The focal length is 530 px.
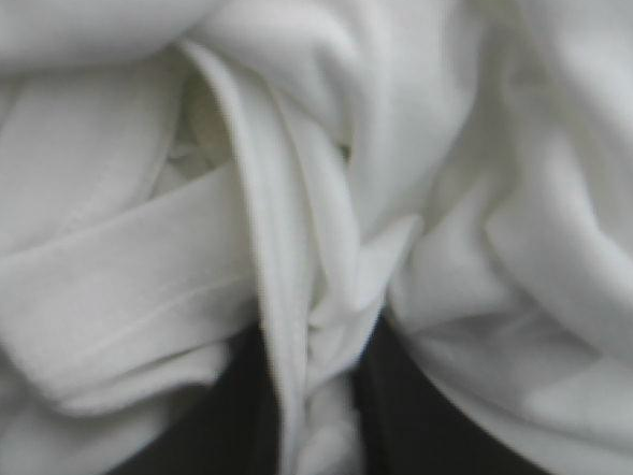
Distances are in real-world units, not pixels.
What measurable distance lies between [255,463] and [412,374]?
0.03m

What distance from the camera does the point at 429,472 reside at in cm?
6.3

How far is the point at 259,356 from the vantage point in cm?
9.4

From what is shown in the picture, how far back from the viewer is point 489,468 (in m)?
0.06

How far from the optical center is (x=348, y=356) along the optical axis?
97mm

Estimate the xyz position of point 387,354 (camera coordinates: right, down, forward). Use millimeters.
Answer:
(12, 21, 95)

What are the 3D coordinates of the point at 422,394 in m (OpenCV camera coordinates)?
(0.016, 0.024, 0.083)

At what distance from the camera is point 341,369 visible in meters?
0.10

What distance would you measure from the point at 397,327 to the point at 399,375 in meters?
0.02

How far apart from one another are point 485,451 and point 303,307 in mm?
40

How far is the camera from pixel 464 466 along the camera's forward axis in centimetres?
6.4

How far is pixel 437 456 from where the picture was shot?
0.220 feet

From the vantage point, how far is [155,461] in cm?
6.6

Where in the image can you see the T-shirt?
[518,191]
